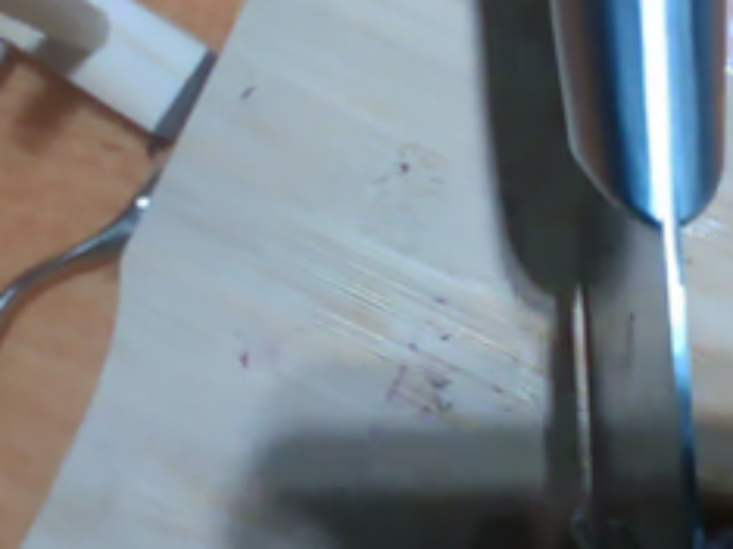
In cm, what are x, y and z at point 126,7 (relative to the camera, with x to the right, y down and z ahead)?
(-4.4, -4.9, 26.0)

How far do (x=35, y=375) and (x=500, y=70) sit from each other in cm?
10.9

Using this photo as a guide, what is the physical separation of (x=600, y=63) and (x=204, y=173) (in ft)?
0.336

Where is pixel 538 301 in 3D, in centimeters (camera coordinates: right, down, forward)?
(3.1, 0.5, 25.4)

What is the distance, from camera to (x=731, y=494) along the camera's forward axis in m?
0.252

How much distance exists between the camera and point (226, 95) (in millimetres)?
259

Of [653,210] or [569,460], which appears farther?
[569,460]

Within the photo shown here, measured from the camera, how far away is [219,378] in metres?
0.258

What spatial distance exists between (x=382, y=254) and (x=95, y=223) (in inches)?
2.42

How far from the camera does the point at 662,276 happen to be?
0.171m

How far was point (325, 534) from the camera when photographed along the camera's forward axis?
25.6cm

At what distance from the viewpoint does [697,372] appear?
0.828ft

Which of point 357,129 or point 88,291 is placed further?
point 88,291

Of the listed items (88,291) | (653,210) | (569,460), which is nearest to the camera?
(653,210)

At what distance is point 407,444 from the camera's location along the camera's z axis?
0.255m

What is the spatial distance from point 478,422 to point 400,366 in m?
0.017

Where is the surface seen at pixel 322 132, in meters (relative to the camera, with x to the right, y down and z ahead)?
(-0.008, -0.026, 0.258)

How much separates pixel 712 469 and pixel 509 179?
0.063 metres

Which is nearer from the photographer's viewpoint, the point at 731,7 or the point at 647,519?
the point at 647,519

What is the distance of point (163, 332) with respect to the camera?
259mm

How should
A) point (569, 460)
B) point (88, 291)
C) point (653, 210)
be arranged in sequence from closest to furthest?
point (653, 210) < point (569, 460) < point (88, 291)

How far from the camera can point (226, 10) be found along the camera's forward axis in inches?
10.94
